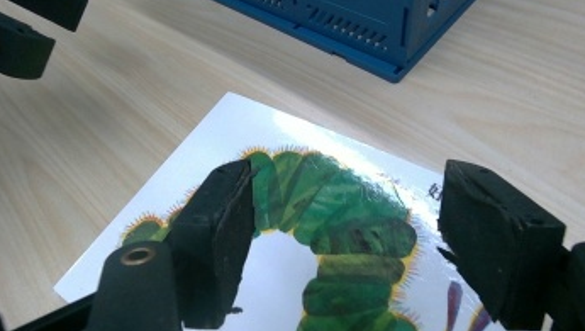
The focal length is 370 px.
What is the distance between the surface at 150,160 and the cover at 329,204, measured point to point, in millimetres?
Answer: About 113 mm
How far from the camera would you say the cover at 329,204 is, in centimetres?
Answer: About 16.6 cm
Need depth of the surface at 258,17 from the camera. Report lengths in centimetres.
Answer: About 27.3 cm
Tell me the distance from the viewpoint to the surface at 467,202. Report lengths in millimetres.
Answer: About 76 mm
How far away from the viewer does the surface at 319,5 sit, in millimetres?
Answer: About 228 mm
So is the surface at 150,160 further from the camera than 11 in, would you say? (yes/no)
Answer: No
